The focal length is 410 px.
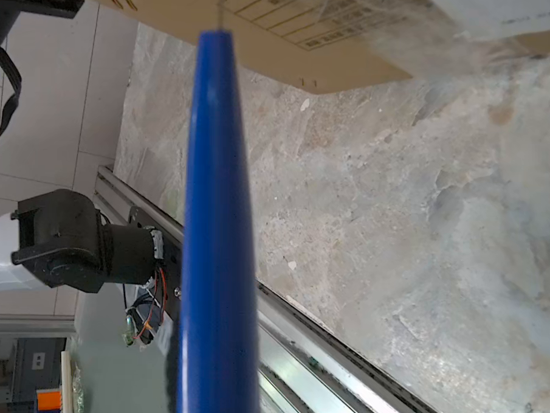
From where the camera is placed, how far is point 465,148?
0.762ft

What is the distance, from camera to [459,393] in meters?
0.21

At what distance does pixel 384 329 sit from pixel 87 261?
28.6cm

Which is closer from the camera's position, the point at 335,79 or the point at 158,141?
the point at 335,79

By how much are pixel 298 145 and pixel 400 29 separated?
0.14 meters

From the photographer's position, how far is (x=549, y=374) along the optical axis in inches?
7.26

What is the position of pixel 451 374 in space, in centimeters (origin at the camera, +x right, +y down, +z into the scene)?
(8.7, 8.1, 21.2)

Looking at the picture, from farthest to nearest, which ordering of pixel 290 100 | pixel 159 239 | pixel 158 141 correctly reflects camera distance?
pixel 158 141 > pixel 159 239 > pixel 290 100

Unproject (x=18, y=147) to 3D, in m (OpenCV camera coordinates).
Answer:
(-0.417, -0.090, 0.632)

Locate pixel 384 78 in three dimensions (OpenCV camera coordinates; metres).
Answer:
(0.059, -0.065, 0.265)

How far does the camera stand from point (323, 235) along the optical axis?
0.959 feet

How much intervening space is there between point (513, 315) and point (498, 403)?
38 millimetres

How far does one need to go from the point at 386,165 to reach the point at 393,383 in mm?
123

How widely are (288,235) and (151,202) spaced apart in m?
0.27

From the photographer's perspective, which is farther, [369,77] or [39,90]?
[39,90]

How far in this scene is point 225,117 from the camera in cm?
7.3

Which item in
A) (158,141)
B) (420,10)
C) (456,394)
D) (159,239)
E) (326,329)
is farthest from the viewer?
(158,141)

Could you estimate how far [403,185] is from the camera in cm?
25.4

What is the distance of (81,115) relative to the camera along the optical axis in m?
0.68

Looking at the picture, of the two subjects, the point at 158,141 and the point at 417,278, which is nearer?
the point at 417,278

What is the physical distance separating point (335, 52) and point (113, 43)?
0.57 m

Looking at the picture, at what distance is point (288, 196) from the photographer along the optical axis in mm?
326

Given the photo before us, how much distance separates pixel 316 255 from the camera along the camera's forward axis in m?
0.29
